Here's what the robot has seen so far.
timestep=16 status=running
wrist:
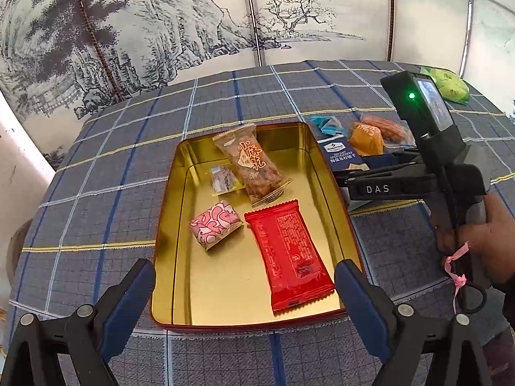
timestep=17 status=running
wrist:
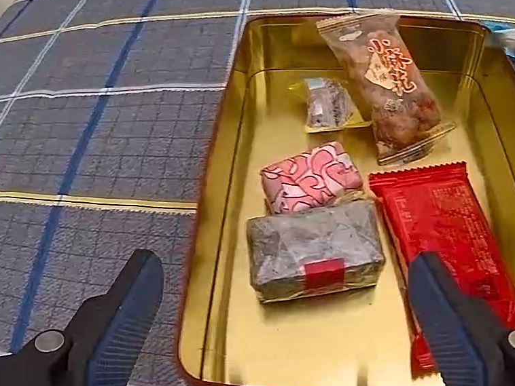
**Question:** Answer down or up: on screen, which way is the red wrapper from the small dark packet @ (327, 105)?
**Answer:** down

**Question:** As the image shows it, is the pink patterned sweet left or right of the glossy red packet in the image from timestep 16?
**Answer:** left

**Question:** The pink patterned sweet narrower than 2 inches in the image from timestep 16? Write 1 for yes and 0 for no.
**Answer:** 1

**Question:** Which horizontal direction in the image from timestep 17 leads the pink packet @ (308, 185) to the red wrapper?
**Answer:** right

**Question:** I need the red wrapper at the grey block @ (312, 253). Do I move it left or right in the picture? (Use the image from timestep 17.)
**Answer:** left

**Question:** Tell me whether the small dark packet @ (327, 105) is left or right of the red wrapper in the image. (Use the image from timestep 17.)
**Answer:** left

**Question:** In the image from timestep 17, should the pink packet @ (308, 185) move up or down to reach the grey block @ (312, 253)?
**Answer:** down

